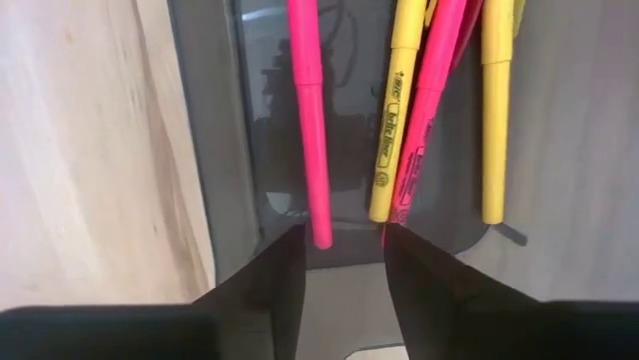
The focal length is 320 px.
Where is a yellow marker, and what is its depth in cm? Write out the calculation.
Position in the image: (402, 79)
Endpoints: (383, 108), (407, 111)
Size in the image = √((407 − 383)² + (111 − 108)²) = 24 px
Actual size ≈ 1.0 cm
Distance from the camera = focal length × actual size / size in the image = 320 × 1.0 / 24 = 13.3 cm
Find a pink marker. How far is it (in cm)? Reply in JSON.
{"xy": [316, 188], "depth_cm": 14.1}
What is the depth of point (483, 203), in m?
0.158
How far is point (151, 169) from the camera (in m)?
0.150
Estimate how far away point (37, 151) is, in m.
0.144
